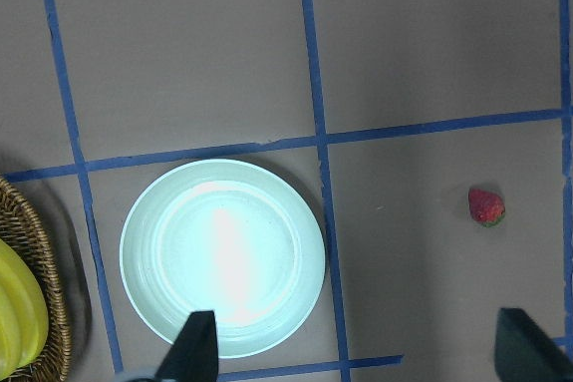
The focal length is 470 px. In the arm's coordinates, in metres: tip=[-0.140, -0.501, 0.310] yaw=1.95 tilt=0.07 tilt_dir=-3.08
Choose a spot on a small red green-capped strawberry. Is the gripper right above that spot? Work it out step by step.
Small red green-capped strawberry: at (487, 211)
Going straight down, the gripper lands at: (333, 207)
Gap right in the picture ≈ 0.144 m
Gap up in the picture ≈ -0.004 m
Picture right, in the arm's axes = (cos(yaw), sin(yaw)) = (cos(1.95), sin(1.95)) = (-0.370, 0.929)
Picture up, in the arm's axes = (-sin(yaw), cos(yaw)) = (-0.929, -0.370)
Move = gap right · picture right + gap up · picture up = 0.144 · (-0.370, 0.929) + (-0.004) · (-0.929, -0.370) = (-0.050, 0.135) m
New position = tip + move = (-0.140, -0.501) + (-0.050, 0.135) = (-0.190, -0.366) m
Distance to move = √((-0.050)² + 0.135²) = 0.144 m
Lined up (within 0.02 m)? 0.144 ≥ 0.02, so no
